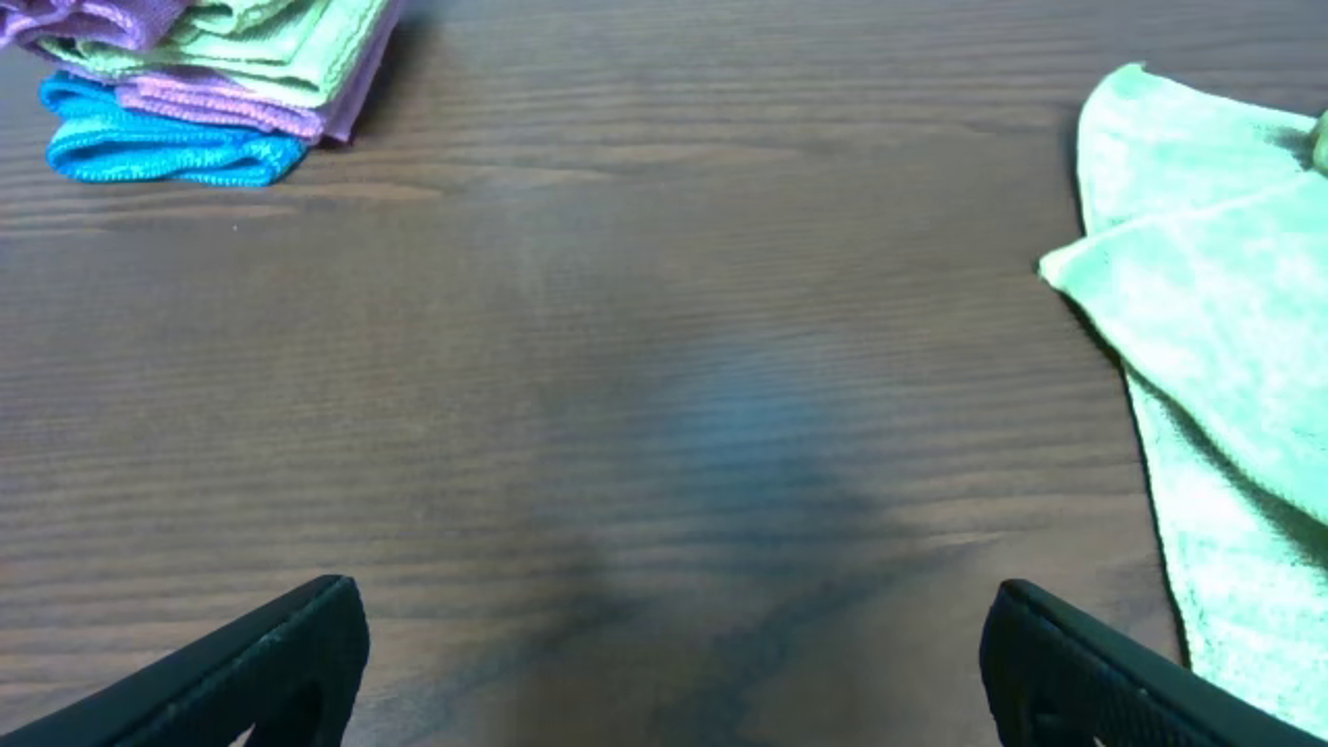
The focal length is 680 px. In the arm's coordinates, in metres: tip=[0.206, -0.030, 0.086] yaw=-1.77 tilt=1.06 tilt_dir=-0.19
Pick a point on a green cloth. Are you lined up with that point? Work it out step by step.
Green cloth: pixel (1192, 277)
Where the gripper would land if lowered straight down: (665, 716)
Gap right in the image ≈ 0.197 m
Gap up in the image ≈ 0.150 m
Image right, in the arm's axes = (cos(yaw), sin(yaw)) = (cos(-1.77), sin(-1.77)) = (-0.198, -0.980)
Image up, in the arm's axes = (-sin(yaw), cos(yaw)) = (0.980, -0.198)
Move = gap right · image right + gap up · image up = 0.197 · (-0.198, -0.980) + 0.150 · (0.980, -0.198) = (0.108, -0.223) m
Target = tip + move = (0.206, -0.030) + (0.108, -0.223) = (0.314, -0.253) m
Length of the move = √(0.108² + (-0.223)²) = 0.248 m
Lined up (within 0.02 m)? 0.248 ≥ 0.02, so no
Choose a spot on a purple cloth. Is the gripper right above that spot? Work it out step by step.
Purple cloth: pixel (191, 94)
Where the gripper would land if lowered straight down: (665, 716)
Gap right in the image ≈ -0.185 m
Gap up in the image ≈ 0.208 m
Image right, in the arm's axes = (cos(yaw), sin(yaw)) = (cos(-1.77), sin(-1.77)) = (-0.198, -0.980)
Image up, in the arm's axes = (-sin(yaw), cos(yaw)) = (0.980, -0.198)
Move = gap right · image right + gap up · image up = -0.185 · (-0.198, -0.980) + 0.208 · (0.980, -0.198) = (0.240, 0.140) m
Target = tip + move = (0.206, -0.030) + (0.240, 0.140) = (0.446, 0.110) m
Length of the move = √(0.240² + 0.140²) = 0.278 m
Lined up (within 0.02 m)? 0.278 ≥ 0.02, so no
